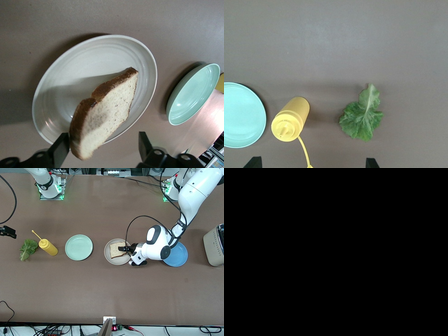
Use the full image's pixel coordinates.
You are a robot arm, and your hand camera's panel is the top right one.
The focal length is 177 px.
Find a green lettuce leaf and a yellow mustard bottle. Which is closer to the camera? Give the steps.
Green lettuce leaf: at (362, 116), depth ≈ 50.8 cm
Yellow mustard bottle: at (290, 119), depth ≈ 36.0 cm
Comparison: 36.0 < 50.8
Closer: yellow mustard bottle
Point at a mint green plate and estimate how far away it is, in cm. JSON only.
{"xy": [231, 114], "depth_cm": 52.7}
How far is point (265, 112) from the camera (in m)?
0.513
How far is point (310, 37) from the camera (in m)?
0.481
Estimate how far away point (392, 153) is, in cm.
55.2
